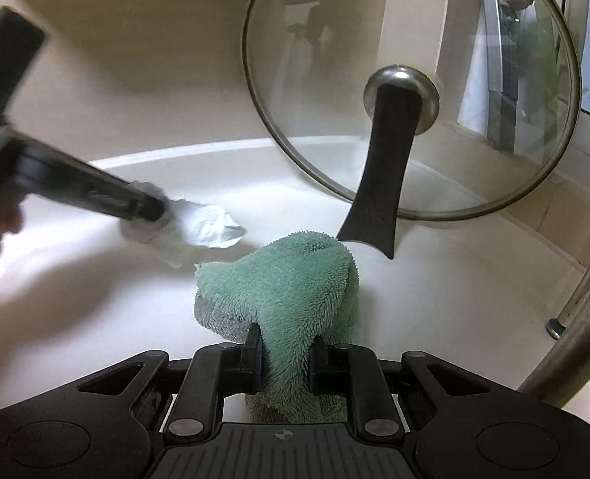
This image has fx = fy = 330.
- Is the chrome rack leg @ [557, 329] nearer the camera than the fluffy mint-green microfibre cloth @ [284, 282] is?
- no
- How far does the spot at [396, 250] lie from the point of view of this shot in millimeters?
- 302 millimetres
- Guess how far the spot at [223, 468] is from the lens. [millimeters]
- 44 millimetres
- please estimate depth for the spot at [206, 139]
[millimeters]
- 361 millimetres
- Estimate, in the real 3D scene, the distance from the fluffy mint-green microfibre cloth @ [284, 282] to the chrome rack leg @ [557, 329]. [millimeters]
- 269 millimetres
